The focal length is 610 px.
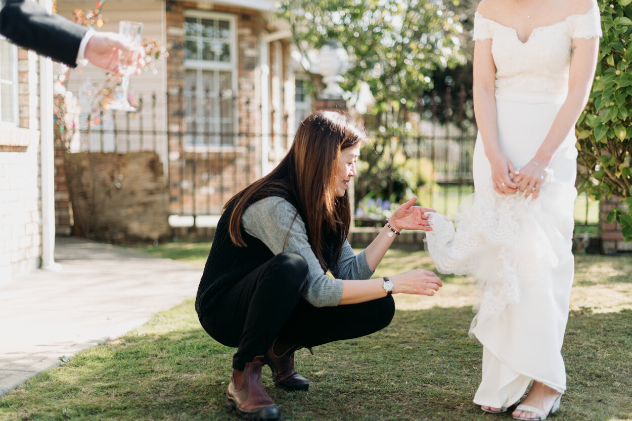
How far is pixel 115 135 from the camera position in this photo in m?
7.47

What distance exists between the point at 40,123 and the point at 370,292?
415 cm

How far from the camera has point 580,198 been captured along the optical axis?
13547 mm

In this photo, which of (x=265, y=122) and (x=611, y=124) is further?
(x=265, y=122)

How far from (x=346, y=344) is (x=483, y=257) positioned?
4.38 ft

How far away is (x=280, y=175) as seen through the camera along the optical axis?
251cm

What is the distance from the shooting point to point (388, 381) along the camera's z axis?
9.04ft

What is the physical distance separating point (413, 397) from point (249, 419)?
0.71 metres

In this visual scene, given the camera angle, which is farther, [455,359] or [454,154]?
[454,154]

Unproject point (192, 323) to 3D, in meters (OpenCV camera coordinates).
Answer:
(-0.76, 0.70, 3.77)

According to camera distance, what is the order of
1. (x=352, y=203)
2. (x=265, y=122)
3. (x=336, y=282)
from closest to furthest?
(x=336, y=282)
(x=352, y=203)
(x=265, y=122)

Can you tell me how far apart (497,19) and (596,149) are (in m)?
1.58

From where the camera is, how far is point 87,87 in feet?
23.3

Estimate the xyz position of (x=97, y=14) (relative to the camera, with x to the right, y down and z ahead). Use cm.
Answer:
(-234, -210, 658)

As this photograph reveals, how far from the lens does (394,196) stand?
9164 mm

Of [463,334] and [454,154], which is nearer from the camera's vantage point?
[463,334]

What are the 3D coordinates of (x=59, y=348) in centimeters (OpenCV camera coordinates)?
(-131, 71, 314)

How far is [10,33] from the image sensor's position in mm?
1858

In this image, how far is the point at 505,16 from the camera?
2.41 metres

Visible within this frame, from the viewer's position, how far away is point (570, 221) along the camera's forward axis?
2318 millimetres

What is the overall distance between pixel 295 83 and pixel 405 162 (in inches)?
231

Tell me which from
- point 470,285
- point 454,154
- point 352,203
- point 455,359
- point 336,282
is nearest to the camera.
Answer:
point 336,282

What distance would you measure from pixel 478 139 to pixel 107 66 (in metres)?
1.46
